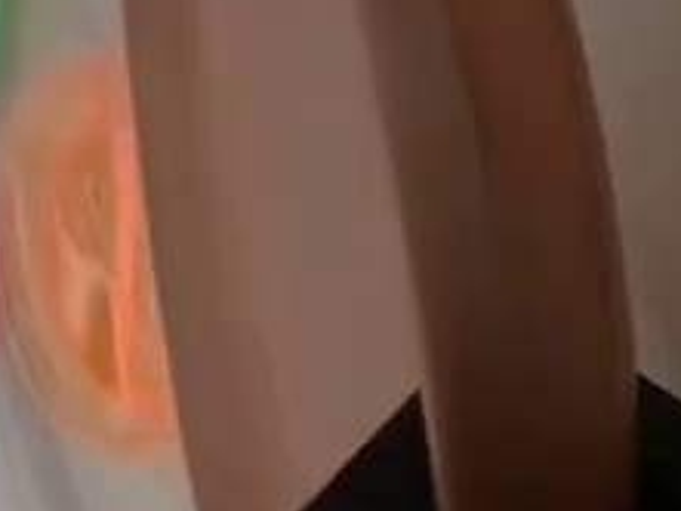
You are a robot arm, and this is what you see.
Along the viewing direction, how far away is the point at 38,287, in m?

0.459m

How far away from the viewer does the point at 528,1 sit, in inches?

2.7in

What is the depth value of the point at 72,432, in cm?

45.0cm

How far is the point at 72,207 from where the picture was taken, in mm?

433mm

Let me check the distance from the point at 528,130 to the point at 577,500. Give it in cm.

2.5cm

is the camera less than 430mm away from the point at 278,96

yes

